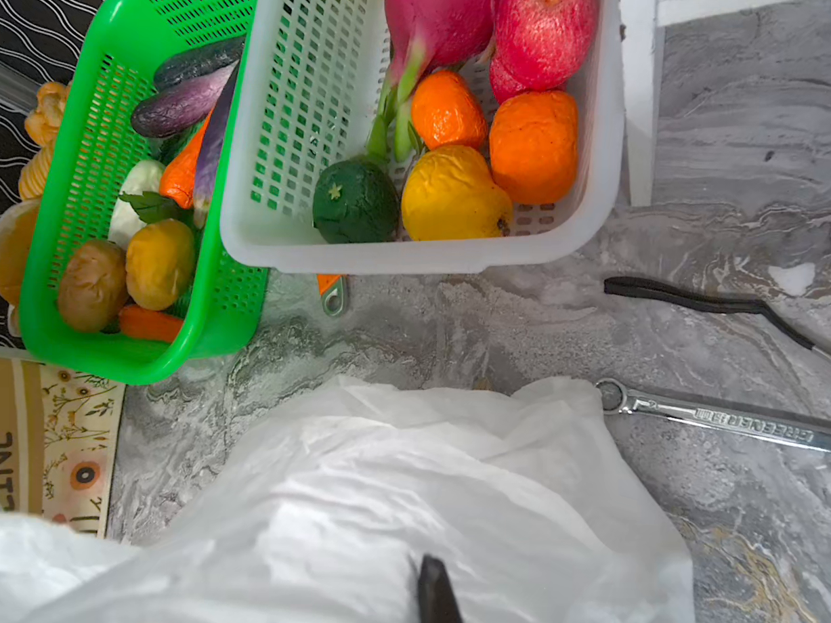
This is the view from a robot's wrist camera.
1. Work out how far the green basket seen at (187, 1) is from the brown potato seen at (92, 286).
287 mm
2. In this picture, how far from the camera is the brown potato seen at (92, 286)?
436 mm
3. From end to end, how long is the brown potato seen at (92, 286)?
88 mm
